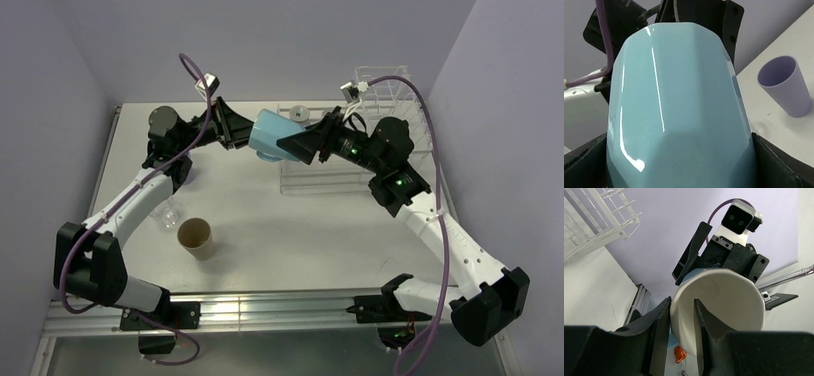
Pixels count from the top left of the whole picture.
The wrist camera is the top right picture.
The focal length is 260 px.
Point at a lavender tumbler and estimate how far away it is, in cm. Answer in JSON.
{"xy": [785, 86], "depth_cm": 51.2}
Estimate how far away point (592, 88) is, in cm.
35.3
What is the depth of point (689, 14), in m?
0.22
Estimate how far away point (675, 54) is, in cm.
13.6
